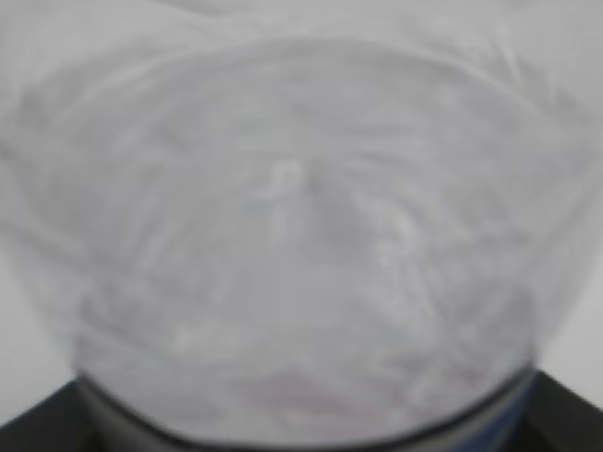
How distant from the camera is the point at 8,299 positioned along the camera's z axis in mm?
277

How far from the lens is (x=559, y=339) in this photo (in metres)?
0.26

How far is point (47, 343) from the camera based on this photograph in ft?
0.84

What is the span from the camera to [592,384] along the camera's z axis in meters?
0.24

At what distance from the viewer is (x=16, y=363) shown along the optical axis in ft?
0.81

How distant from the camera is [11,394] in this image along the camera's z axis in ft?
0.77
